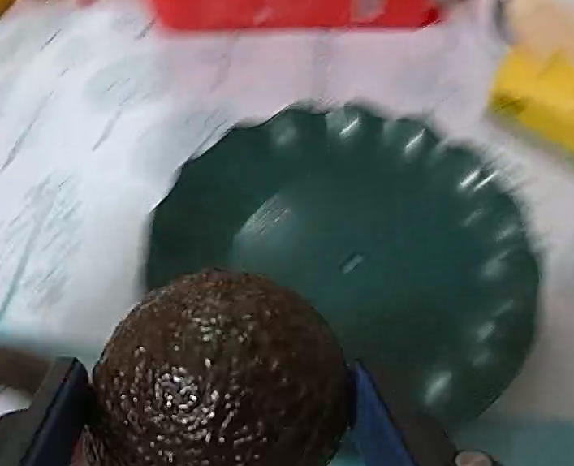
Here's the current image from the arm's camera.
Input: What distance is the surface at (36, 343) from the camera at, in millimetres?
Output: 275 mm.
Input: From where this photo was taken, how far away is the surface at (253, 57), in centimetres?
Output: 43.5 cm.
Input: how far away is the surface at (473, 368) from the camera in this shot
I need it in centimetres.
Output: 24.6 cm.
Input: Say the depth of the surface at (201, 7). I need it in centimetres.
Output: 42.7 cm.
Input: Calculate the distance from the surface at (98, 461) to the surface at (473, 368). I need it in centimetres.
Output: 20.7 cm.
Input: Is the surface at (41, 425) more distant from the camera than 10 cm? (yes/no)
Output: No.
